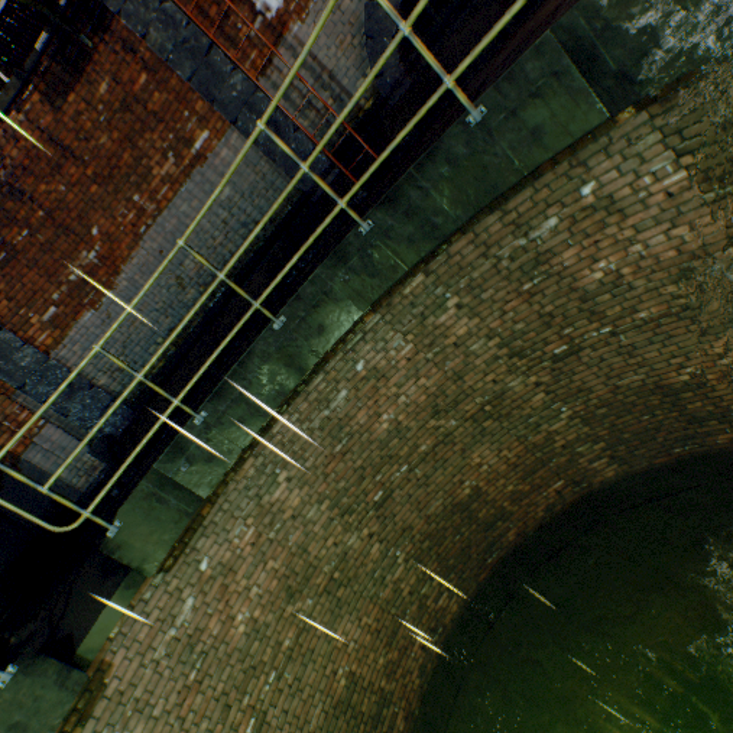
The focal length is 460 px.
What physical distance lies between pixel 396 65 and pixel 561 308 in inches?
166

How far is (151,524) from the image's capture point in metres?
5.00

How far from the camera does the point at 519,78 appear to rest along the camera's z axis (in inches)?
131

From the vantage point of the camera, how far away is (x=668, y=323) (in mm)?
4657

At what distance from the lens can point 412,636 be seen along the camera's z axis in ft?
21.7

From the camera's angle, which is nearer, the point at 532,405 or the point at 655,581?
the point at 532,405

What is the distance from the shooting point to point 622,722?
8170mm

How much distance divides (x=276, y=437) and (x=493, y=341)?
2952 mm

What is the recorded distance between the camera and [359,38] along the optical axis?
6.71m

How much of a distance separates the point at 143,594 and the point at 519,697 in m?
6.27

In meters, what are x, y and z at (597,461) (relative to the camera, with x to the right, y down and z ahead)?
(3.21, 1.34, 6.32)

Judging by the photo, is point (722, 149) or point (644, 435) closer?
point (722, 149)

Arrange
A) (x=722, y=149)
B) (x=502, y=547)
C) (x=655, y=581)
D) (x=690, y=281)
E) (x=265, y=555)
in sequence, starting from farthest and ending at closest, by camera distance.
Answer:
1. (x=655, y=581)
2. (x=502, y=547)
3. (x=265, y=555)
4. (x=690, y=281)
5. (x=722, y=149)

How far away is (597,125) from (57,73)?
7851mm

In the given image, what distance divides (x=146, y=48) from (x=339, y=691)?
9518 millimetres

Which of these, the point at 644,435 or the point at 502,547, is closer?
the point at 644,435

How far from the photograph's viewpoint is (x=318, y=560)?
6.14 metres

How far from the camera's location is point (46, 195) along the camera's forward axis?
761 cm

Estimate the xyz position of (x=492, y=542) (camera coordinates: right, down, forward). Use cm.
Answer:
(194, 274, 695)

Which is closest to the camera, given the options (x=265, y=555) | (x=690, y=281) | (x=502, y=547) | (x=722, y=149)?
(x=722, y=149)

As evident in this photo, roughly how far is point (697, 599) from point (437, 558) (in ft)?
15.8

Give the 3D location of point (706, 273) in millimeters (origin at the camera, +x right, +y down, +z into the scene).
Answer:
(2970, -793, 4070)

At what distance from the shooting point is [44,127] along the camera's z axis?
7.43 m
